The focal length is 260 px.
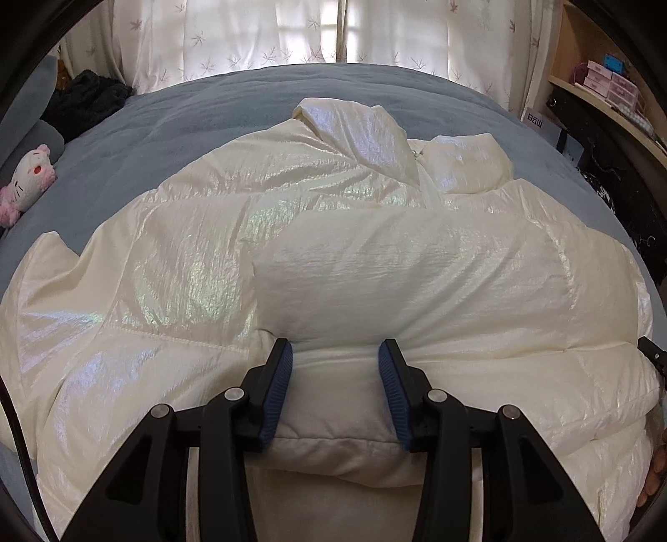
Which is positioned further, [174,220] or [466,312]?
[174,220]

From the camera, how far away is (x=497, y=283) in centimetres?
11.5

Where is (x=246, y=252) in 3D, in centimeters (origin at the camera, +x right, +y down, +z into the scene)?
(-4.7, -1.7, 13.4)

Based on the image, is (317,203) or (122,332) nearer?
(122,332)

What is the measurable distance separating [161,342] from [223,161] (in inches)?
5.31

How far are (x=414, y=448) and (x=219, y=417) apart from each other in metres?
0.059

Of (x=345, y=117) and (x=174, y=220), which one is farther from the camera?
(x=345, y=117)

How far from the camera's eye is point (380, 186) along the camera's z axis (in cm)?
16.9

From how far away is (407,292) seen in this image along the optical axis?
11.3cm

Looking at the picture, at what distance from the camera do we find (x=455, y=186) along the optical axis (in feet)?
0.609

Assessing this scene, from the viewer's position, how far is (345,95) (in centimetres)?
38.6

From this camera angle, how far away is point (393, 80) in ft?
1.777

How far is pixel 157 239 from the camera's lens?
0.447ft

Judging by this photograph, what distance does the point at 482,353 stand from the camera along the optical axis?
10.8cm

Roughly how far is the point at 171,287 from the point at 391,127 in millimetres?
198

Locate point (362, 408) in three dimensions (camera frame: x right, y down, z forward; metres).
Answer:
(0.012, 0.050, 0.092)

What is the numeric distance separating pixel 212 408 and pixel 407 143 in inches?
8.91

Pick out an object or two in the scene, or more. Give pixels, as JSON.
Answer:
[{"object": "white puffer jacket", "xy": [333, 259]}, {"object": "pink plush toy", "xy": [27, 183]}]
